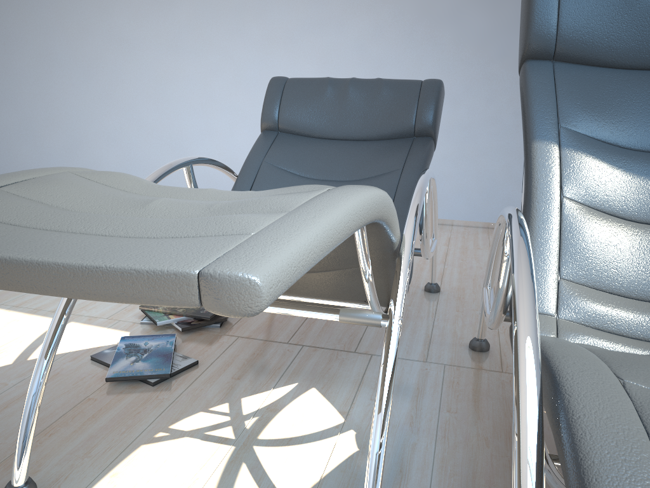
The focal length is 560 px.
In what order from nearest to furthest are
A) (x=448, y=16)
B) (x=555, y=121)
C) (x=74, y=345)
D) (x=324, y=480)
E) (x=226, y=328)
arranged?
(x=324, y=480) < (x=555, y=121) < (x=74, y=345) < (x=226, y=328) < (x=448, y=16)

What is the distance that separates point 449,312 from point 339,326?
50 cm

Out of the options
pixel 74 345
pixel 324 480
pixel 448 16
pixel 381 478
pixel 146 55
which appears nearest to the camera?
pixel 381 478

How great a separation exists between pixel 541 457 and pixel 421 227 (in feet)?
3.89

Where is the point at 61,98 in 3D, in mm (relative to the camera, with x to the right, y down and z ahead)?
(-2177, -1205, 4658)

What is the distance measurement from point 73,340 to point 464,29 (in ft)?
10.2

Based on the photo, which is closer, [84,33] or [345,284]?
[345,284]

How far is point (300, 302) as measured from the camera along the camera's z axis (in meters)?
1.62

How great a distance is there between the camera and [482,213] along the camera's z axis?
4.02 m

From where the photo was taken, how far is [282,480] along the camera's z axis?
1311mm

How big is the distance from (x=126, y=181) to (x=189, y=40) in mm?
3515

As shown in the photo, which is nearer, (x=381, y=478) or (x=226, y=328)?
(x=381, y=478)

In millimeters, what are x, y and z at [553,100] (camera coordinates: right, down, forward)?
(587, -370, 1447)

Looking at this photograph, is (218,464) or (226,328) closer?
(218,464)

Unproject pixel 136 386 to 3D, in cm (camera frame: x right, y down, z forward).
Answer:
(-57, 43, 171)

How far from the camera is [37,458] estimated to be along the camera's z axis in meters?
1.37

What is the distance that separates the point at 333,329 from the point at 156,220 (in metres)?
1.46

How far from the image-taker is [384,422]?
41.9 inches

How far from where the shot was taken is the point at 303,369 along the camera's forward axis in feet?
6.07

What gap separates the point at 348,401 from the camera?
166 cm

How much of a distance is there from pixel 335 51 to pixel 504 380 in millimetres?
2894

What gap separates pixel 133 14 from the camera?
4.33 metres

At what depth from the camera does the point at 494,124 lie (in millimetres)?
3859
